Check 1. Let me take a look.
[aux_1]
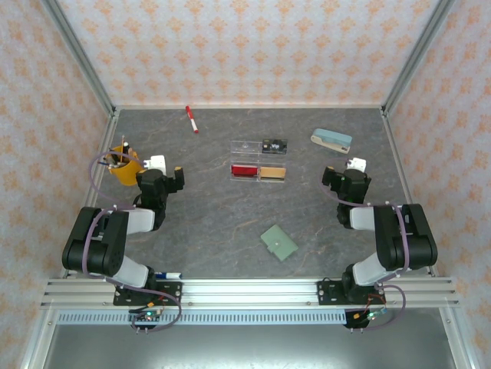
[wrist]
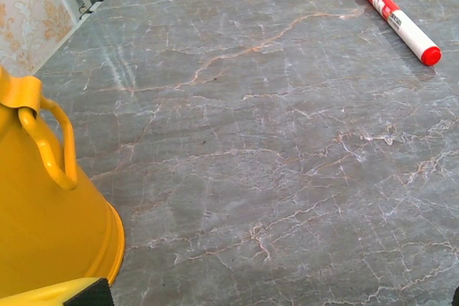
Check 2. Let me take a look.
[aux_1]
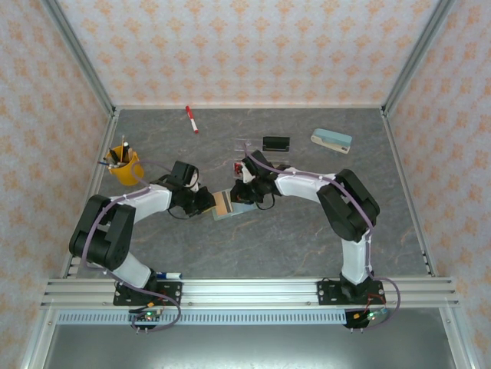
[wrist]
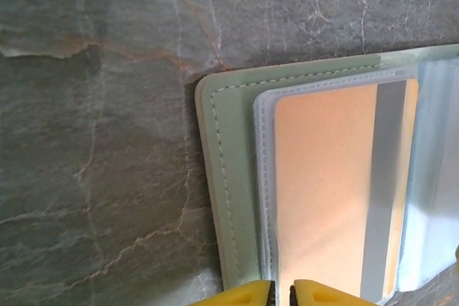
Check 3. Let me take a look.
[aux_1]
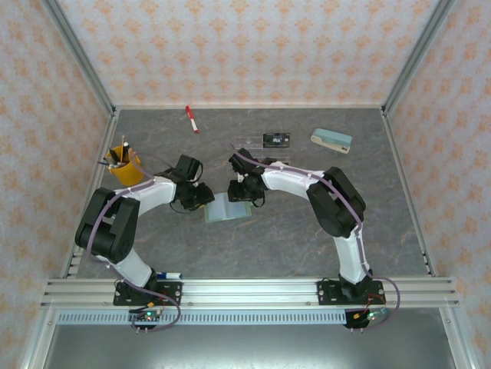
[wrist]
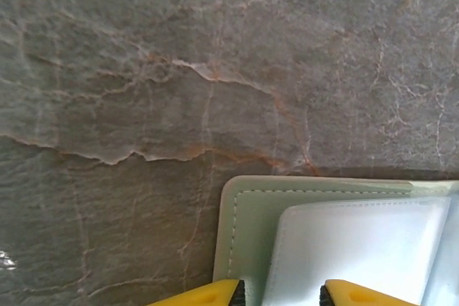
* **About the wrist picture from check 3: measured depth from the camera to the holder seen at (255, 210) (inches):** 3.6
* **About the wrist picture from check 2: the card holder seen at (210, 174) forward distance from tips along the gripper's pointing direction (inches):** 0.4
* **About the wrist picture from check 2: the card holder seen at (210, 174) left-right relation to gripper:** left
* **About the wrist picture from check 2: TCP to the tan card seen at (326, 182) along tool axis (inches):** 1.1
